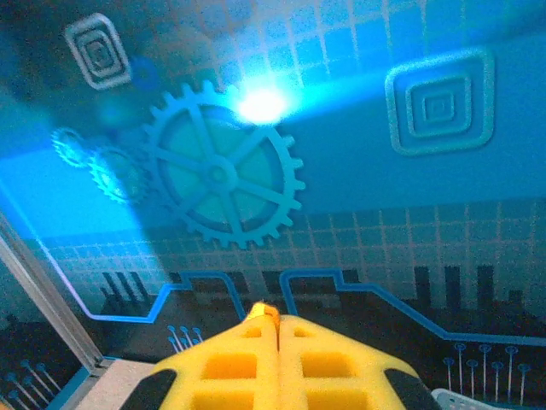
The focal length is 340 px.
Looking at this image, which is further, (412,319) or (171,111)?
(412,319)

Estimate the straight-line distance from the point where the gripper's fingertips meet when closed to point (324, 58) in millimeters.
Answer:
387

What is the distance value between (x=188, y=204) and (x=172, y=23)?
283mm

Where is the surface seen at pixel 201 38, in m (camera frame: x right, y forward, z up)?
(-0.096, 0.440, 0.226)

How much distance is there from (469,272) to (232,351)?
517 millimetres

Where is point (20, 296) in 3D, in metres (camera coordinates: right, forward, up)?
(-0.625, 0.815, -0.218)

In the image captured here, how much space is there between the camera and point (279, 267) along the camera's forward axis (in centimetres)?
59.9

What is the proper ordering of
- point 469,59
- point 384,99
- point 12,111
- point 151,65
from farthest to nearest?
point 12,111 → point 151,65 → point 384,99 → point 469,59

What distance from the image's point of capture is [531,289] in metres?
0.471

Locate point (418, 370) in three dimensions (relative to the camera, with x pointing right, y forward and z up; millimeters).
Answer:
(269, 617, -301)

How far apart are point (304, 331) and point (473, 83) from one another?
0.402 meters

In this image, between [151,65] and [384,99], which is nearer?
[384,99]

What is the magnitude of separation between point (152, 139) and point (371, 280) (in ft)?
1.407

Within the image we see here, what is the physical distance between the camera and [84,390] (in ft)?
2.852

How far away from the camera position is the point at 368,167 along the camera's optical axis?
0.459 metres

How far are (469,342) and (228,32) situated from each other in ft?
1.977

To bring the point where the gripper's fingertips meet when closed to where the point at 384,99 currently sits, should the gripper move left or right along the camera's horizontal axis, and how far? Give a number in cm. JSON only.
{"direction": "right", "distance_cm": 13.4}

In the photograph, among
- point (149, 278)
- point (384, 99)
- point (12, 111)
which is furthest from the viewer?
point (149, 278)

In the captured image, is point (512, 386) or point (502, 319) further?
point (512, 386)

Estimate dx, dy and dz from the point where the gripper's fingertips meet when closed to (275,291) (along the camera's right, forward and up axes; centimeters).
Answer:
(0.2, 53.8, -12.2)

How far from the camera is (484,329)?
1.735ft

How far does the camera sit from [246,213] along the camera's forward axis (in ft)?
1.849

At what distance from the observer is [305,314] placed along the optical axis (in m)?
0.638

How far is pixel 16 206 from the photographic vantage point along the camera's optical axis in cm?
73.9

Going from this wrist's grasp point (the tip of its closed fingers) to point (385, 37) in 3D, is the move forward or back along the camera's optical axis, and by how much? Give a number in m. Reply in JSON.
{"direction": "forward", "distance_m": 0.284}

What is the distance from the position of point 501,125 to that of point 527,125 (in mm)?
26

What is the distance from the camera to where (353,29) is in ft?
1.255
